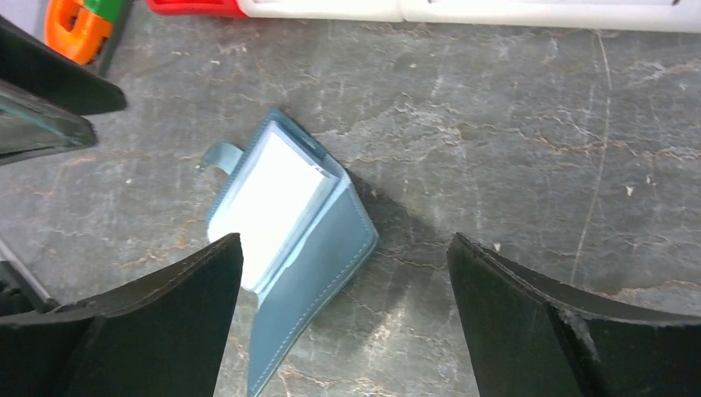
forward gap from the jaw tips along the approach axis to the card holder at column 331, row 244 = 1.7 centimetres
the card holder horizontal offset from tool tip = left by 0.7 centimetres
